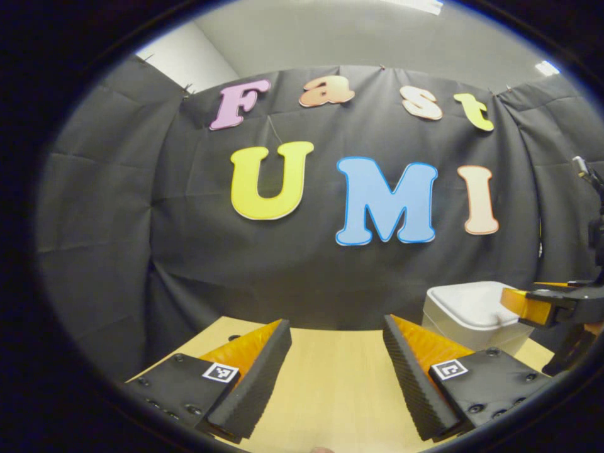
At what distance from the camera does pixel (396,307) appear? (in centimetres) Answer: around 55.0 cm
At what distance from the camera does pixel (320,312) appear? (in centimetres) Answer: around 59.0 cm
At what distance from the camera does pixel (499,234) appear? (in centimetres) Answer: around 41.7 cm
At what distance from the camera does pixel (411,90) appear? (in centimetres) Answer: around 49.9 cm
At what distance from the camera does pixel (423,263) appear? (in centimetres) Answer: around 52.8 cm
At what distance from the camera does pixel (177,179) appear? (in centimetres) Answer: around 67.2 cm
